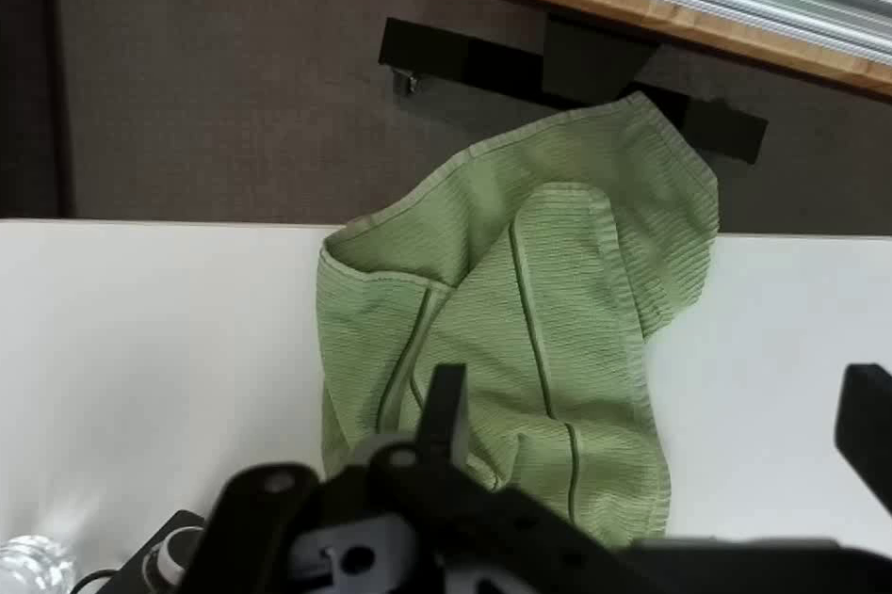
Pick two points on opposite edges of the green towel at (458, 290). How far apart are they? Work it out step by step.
Real size ≈ 23.0 cm
Edges: (319, 266), (661, 326)
Size in pixels = √((661 - 319)² + (326 - 266)²) = 347 px
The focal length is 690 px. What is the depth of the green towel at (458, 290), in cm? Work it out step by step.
Depth = focal length · real size / size in pixels = 690 · 23.0 / 347 = 45.7 cm
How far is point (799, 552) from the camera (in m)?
0.10
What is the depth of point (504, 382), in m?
0.47
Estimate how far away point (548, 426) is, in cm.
46.6
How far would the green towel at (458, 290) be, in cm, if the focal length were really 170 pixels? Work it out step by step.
Depth = focal length · real size / size in pixels = 170 · 23.0 / 347 = 11.3 cm
